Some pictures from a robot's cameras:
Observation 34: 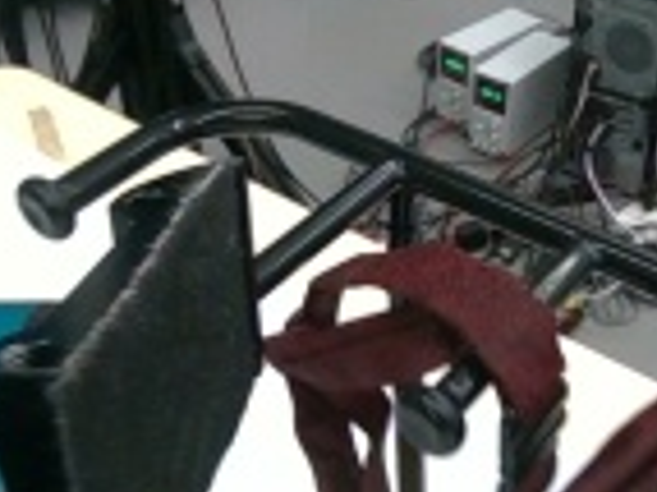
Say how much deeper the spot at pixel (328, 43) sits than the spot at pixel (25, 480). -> 199cm.
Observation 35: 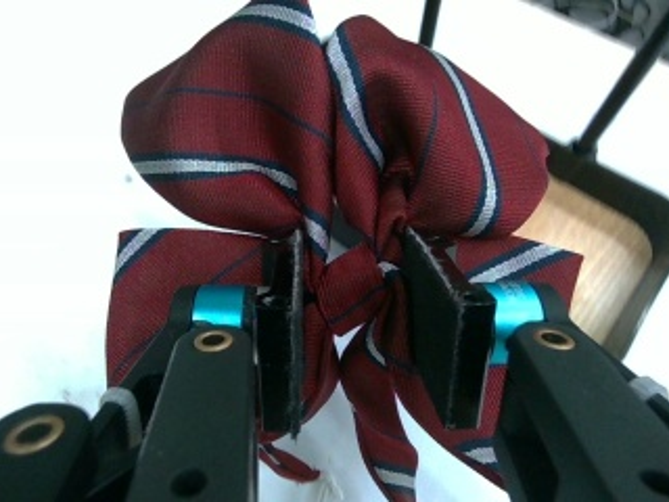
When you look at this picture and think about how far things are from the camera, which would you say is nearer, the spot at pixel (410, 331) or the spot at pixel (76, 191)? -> The spot at pixel (410, 331).
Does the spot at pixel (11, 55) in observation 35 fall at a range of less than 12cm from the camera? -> No.
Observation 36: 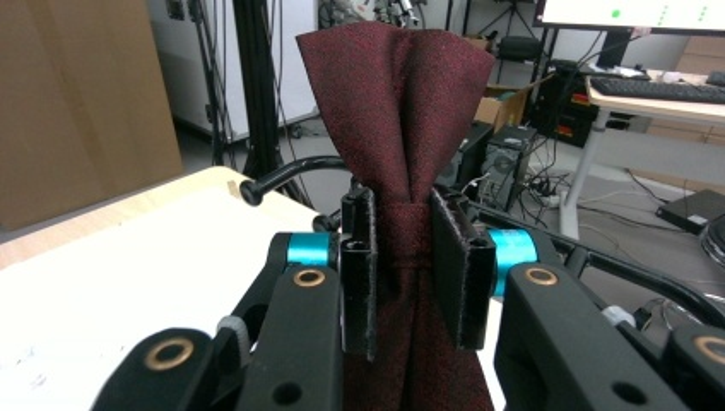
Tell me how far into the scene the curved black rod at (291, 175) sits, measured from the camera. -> 19cm.
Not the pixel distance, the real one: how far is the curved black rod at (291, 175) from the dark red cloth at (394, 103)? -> 10cm.
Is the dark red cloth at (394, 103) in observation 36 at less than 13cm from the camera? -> Yes.
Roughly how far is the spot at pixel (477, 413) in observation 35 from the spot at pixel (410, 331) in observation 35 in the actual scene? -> 2cm.
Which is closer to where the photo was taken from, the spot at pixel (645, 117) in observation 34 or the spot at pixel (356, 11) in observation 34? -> The spot at pixel (645, 117) in observation 34.
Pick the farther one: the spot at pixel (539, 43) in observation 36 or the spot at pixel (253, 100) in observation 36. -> The spot at pixel (539, 43) in observation 36.
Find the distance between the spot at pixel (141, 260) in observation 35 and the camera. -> 9cm.
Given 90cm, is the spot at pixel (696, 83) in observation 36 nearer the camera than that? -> No.
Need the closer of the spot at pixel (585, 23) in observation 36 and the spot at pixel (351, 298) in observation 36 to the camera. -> The spot at pixel (351, 298) in observation 36.
